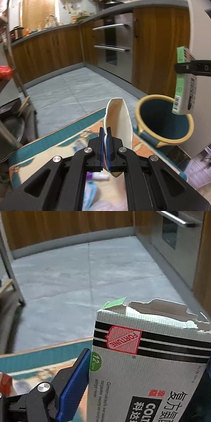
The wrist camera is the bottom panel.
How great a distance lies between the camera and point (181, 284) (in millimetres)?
816

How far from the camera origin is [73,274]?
1.173 m

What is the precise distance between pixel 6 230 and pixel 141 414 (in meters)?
1.795

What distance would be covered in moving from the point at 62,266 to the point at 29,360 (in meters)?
0.990

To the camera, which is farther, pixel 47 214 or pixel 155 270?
pixel 47 214

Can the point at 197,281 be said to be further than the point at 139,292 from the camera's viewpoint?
No

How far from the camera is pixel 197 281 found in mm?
637

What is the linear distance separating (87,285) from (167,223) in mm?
560

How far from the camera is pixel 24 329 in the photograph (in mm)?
862

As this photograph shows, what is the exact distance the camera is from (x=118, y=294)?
3.126 ft

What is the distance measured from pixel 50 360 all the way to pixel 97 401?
335mm

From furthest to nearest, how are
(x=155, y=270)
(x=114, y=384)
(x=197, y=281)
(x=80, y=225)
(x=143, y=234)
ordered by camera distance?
(x=80, y=225) > (x=143, y=234) > (x=155, y=270) > (x=197, y=281) > (x=114, y=384)

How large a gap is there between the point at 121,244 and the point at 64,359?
4.180 ft

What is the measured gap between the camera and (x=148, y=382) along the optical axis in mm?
103

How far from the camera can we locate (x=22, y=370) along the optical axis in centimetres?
41.0

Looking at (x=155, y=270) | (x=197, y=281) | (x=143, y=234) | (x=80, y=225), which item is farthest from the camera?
(x=80, y=225)

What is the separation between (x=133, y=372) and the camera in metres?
0.101

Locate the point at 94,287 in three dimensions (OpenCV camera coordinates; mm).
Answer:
(-65, -159, 1028)

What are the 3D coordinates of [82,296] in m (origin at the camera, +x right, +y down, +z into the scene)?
(-0.127, -0.107, 0.987)

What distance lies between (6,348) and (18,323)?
0.529 feet

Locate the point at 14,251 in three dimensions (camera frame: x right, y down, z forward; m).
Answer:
(-0.910, -0.587, 1.525)

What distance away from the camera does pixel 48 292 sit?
3.490 ft

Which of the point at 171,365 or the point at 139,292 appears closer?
the point at 171,365
